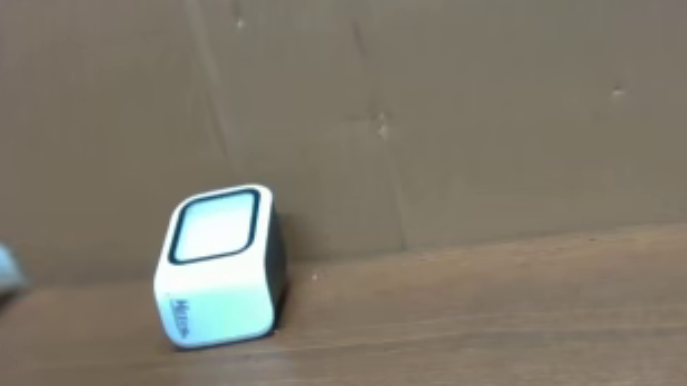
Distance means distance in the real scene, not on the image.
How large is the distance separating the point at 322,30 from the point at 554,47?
187 millimetres

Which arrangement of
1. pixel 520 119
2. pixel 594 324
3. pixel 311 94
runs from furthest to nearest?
pixel 311 94
pixel 520 119
pixel 594 324

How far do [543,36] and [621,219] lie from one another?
0.164 m

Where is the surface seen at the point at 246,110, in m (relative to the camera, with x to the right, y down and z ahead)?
(-0.084, -0.071, 0.657)

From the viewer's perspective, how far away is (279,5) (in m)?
0.616

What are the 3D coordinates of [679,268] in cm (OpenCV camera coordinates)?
(24.4, 5.5, 50.6)

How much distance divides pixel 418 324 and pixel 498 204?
5.99 inches

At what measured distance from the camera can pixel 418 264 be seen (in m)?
0.620

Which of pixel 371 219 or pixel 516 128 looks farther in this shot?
pixel 371 219

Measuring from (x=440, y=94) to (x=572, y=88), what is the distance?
0.344 feet

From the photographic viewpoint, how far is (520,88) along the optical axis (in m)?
0.581

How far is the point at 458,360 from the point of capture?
46.1cm

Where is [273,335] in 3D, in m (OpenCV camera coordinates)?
(-0.054, 0.111, 0.560)

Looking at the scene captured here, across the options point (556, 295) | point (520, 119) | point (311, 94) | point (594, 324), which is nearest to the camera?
point (594, 324)

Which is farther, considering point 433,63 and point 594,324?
point 433,63

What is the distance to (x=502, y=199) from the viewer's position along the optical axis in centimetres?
61.6

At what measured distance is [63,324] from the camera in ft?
2.246

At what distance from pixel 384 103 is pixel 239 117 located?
0.134m

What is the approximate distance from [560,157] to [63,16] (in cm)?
45.2

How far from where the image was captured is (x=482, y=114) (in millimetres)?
597

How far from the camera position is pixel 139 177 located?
0.717 metres

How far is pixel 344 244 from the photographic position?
67.5 cm

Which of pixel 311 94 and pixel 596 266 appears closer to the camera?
pixel 596 266
